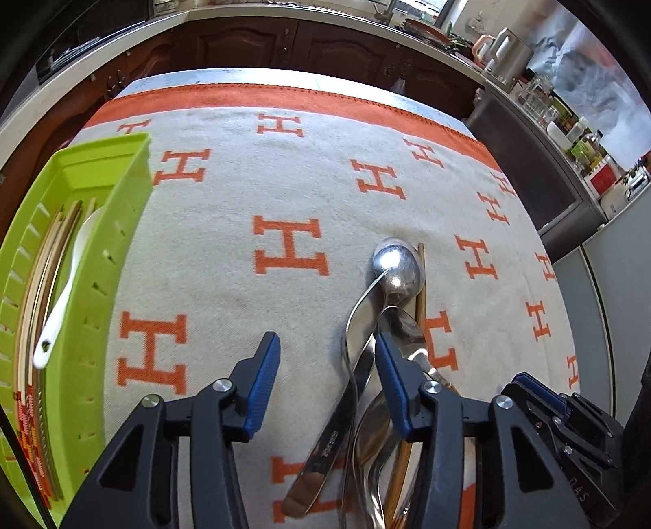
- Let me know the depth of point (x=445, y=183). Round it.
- 25 cm
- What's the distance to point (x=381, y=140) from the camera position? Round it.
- 25 cm
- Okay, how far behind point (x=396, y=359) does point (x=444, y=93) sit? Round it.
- 60 cm
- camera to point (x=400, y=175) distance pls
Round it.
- 23 cm
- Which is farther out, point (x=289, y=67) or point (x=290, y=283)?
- Point (x=289, y=67)
